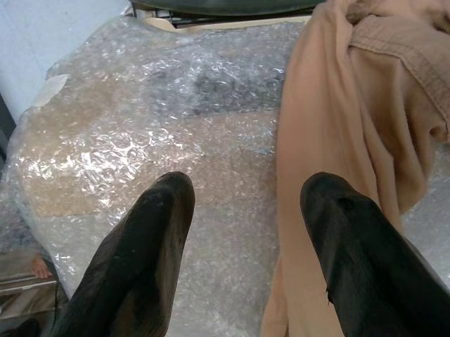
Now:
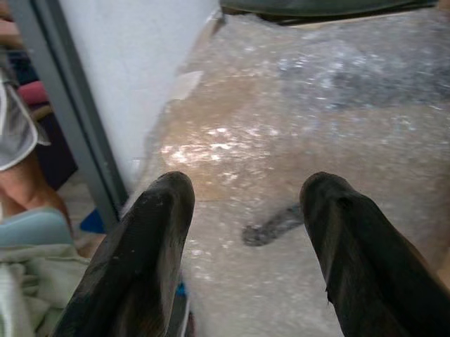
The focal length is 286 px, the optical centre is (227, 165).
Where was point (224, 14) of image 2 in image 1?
[136, 10]
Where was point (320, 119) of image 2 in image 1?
[177, 126]
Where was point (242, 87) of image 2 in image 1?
[104, 93]
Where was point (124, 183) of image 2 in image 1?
hidden
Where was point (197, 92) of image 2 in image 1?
[59, 97]
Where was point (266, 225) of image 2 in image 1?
hidden
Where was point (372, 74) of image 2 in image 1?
[229, 80]
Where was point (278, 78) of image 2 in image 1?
[140, 83]
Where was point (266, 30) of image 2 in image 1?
[139, 32]
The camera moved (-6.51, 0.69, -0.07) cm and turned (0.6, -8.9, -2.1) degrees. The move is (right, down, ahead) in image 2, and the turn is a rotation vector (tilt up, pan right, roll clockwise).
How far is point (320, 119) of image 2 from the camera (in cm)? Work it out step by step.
In image 1: (177, 126)
Lens distortion: small
Corrected for the turn = (177, 126) rotated by (-0.6, 8.9, 2.1) degrees = (223, 129)
Parallax in x = 223 - 320 = -97 px
Pixels from centre = 223 - 227 = -4 px
Depth = (focal length * move right - pixels from centre * move ahead) / parallax = (286 * (-6.51) - (-4) * (-0.07)) / (-97) = (-1861.86 - 0.28) / (-97) = -1862.14 / (-97) = 19.2 cm
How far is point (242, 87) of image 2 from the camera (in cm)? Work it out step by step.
In image 1: (104, 93)
Lens distortion: small
Corrected for the turn = (104, 93) rotated by (-0.6, 8.9, 2.1) degrees = (156, 96)
Parallax in x = 156 - 242 = -86 px
Pixels from centre = 156 - 227 = -71 px
Depth = (focal length * move right - pixels from centre * move ahead) / parallax = (286 * (-6.51) - (-71) * (-0.07)) / (-86) = (-1861.86 - 4.97) / (-86) = -1866.83 / (-86) = 21.7 cm
